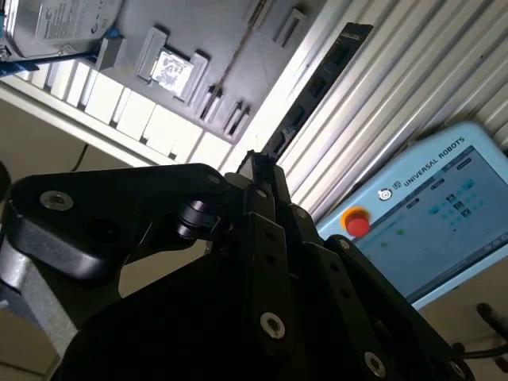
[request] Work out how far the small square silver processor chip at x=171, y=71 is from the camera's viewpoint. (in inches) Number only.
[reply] 13.0
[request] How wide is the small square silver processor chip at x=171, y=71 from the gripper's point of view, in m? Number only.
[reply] 0.037
